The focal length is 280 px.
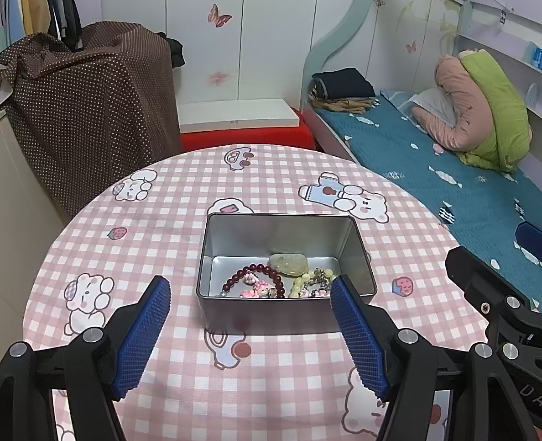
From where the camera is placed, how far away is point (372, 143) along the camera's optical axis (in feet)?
3.84

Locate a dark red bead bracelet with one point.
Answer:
[252, 268]

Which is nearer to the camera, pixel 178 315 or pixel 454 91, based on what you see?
pixel 178 315

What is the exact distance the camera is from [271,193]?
40.5cm

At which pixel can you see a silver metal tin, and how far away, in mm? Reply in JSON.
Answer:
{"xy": [358, 247], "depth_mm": 268}

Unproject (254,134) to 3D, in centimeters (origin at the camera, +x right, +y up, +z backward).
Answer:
(-7.6, 41.7, -133.0)

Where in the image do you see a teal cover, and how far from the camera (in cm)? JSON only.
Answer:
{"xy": [456, 185], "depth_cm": 100.2}

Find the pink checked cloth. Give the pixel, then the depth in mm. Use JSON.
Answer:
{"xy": [169, 231], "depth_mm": 338}

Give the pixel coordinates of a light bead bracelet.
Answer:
(309,278)

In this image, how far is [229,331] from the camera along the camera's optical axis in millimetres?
243

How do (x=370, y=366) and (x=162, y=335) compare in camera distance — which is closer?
(x=370, y=366)

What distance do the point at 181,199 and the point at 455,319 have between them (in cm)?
39.1

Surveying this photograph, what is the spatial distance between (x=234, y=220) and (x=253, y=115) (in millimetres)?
1233

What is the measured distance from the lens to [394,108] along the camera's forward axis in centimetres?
154.0

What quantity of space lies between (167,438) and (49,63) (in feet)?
3.17

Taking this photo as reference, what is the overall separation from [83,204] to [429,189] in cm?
131.9

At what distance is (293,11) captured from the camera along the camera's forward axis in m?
1.22

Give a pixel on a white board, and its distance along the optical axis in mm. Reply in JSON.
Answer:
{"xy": [237, 113], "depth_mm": 1390}

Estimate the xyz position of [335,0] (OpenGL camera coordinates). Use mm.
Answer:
(386, 1216, -1194)

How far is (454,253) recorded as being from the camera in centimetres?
12.1

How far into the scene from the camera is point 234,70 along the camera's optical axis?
140.5 cm

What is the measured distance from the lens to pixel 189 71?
1.35m

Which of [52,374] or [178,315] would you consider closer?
[52,374]
